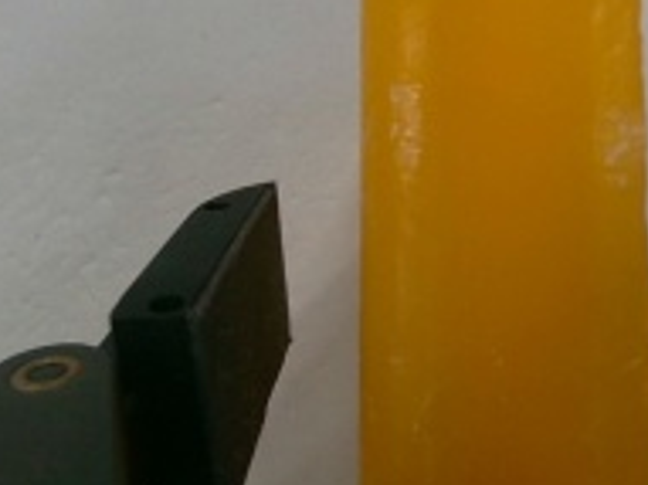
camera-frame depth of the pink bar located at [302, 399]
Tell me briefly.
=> I can't find the pink bar in this picture.
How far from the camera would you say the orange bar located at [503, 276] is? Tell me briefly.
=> 79 millimeters from the camera.
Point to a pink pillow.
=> I can't answer that: there isn't a pink pillow in the photo.
